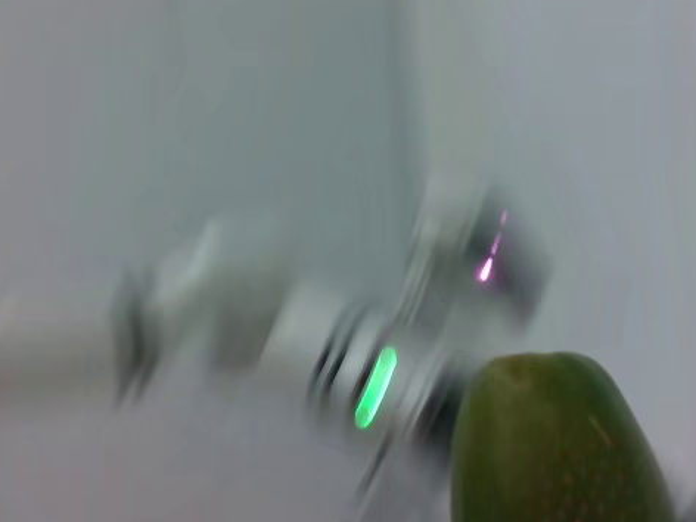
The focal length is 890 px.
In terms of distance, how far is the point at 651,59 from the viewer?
59.0 centimetres

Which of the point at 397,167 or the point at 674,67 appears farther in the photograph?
the point at 397,167

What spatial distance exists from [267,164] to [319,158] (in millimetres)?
48

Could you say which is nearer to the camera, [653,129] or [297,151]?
[653,129]

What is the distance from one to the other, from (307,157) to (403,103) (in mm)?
103

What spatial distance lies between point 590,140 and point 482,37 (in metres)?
0.15

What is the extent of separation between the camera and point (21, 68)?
28.36 inches

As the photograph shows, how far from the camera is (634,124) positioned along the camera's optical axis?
606 millimetres

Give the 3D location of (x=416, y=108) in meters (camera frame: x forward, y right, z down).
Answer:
(0.807, 0.062, -0.139)

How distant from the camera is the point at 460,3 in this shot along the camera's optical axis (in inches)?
29.61

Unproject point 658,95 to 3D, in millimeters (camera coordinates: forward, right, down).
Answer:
(588, 205, -110)

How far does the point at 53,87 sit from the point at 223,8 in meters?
0.16

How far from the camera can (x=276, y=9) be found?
31.24 inches

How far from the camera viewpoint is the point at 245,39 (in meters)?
0.78

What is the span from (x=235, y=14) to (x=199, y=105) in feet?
0.29

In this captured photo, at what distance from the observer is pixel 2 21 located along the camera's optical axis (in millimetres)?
716

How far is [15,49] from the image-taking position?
2.360 feet

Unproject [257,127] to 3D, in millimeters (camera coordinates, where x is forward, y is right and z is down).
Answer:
(786, -80, -118)

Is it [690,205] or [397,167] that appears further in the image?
[397,167]

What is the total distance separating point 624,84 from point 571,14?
0.07 meters

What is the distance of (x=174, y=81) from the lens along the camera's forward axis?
762 millimetres
